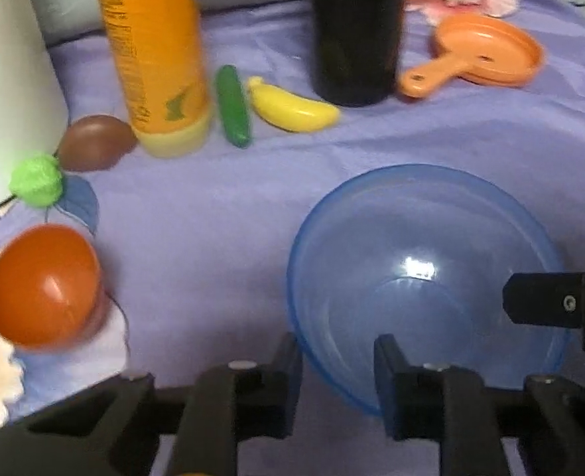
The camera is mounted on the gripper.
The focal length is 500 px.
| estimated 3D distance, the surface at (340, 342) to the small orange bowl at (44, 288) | 0.161 m. |
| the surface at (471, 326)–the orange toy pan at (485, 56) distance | 0.282 m. |
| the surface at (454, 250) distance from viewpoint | 0.180 m. |
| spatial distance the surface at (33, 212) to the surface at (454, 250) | 0.250 m. |
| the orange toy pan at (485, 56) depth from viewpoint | 0.365 m. |
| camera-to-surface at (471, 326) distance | 0.171 m. |
